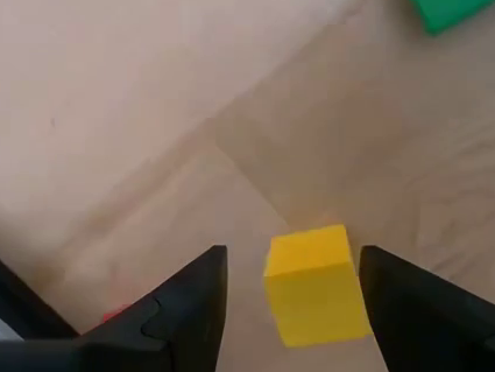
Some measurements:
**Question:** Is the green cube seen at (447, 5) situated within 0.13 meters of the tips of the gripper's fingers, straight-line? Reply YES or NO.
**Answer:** YES.

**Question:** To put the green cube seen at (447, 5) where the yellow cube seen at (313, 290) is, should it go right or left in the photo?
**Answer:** Left.

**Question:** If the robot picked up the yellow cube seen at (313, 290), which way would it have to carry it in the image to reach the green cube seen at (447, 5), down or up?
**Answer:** Up.

